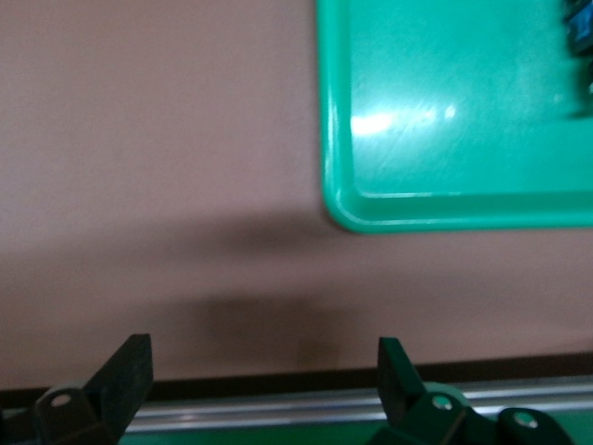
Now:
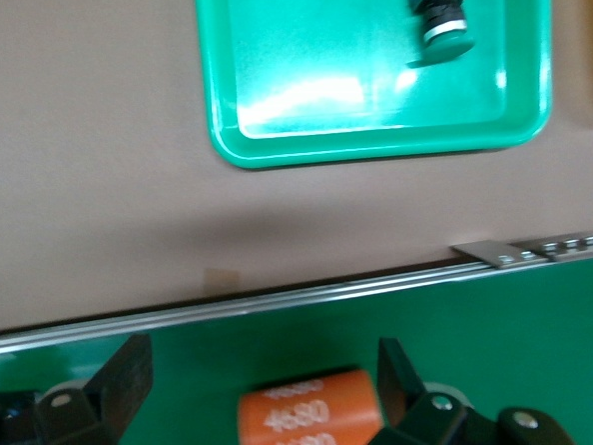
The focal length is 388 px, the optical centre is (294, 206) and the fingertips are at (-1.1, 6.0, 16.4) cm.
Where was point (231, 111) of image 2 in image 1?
[347, 165]
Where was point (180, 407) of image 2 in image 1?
out of view
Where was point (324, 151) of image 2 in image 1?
[453, 219]
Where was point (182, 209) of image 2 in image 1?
[279, 271]
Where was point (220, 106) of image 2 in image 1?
[338, 162]
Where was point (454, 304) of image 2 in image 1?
out of view
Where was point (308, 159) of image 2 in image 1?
[434, 227]
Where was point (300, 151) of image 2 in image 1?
[427, 217]
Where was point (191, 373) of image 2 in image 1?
out of view
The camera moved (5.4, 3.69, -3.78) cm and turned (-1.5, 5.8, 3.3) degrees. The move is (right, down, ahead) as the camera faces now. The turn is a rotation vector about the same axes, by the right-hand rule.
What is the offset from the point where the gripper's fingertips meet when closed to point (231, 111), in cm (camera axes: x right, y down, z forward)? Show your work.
Match in image 1: (347, 165)
Lens distortion: small
Without the rotation = (347, 165) rotated by (1.5, -5.8, -3.3) degrees = (305, 153)
Parallax in x = 305 - 231 = 74 px
Pixels from centre = 305 - 294 = 11 px
Depth = (focal length * move right - pixels from centre * move ahead) / parallax = (388 * 5.4 - 11 * (-3.78)) / 74 = (2095.2 - (-41.58)) / 74 = 2136.78 / 74 = 28.9 cm
Right of the camera = (x - centre x) * depth / focal length = (231 - 294) * 28.9 / 388 = -4.7 cm
Down from the camera = (y - centre y) * depth / focal length = (111 - 206) * 28.9 / 388 = -7.1 cm
Offset = (right, down, depth) - fingertips = (-4.7, -7.1, 28.9) - (-1.1, 6.0, 16.4) = (-3.6, -13.1, 12.5) cm
Between the fingers? no
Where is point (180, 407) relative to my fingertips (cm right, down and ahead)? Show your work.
Match in image 1: out of view, so can't triangulate
Depth ≈ 25.0 cm
Right of the camera ≈ -7.4 cm
Down from the camera ≈ 13.1 cm
Offset = (right, down, depth) - fingertips = (-7.4, 13.1, 25.0) - (-1.1, 6.0, 16.4) = (-6.3, 7.1, 8.6) cm
Between the fingers? no
